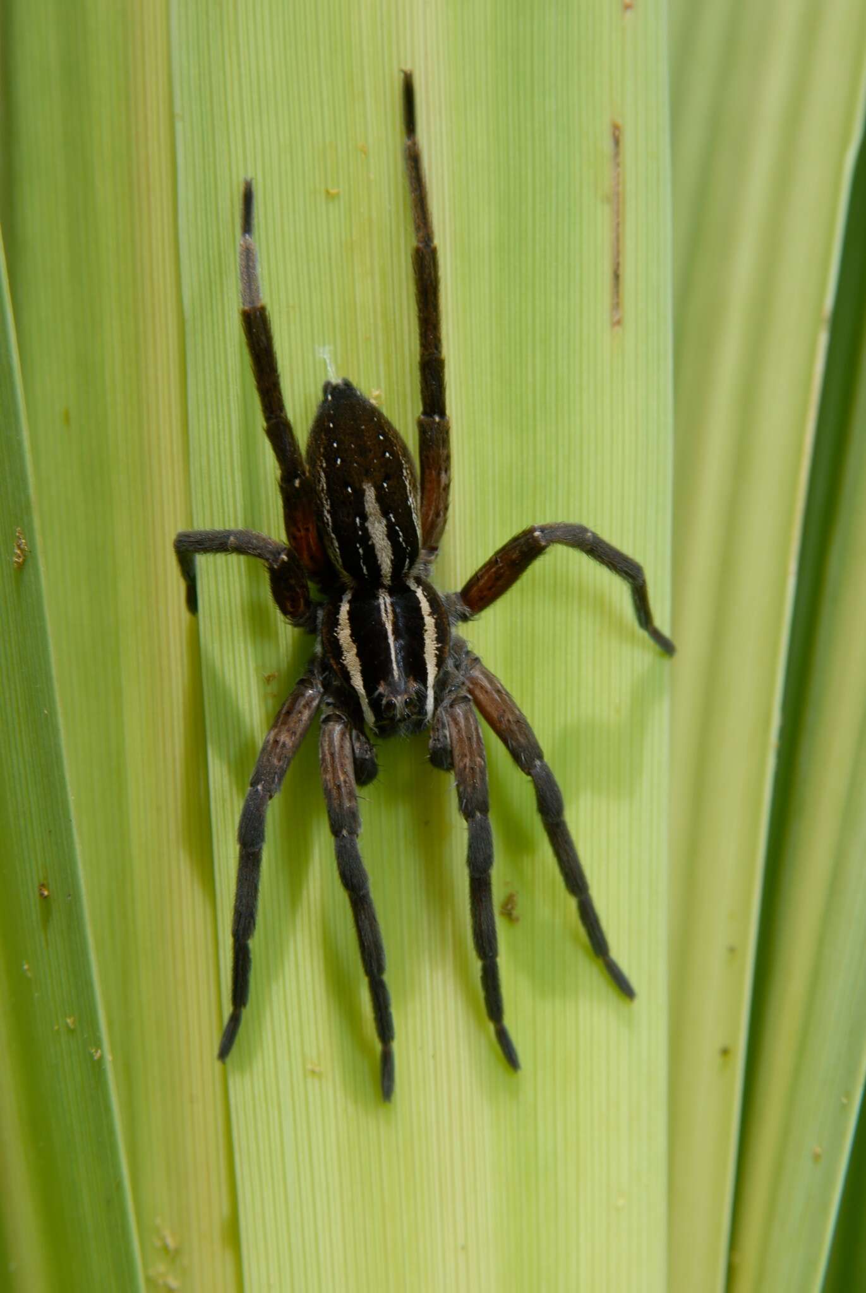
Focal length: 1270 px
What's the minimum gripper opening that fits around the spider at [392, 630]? 26mm.
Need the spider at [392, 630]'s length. 58mm.
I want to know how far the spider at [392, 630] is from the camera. 74mm.
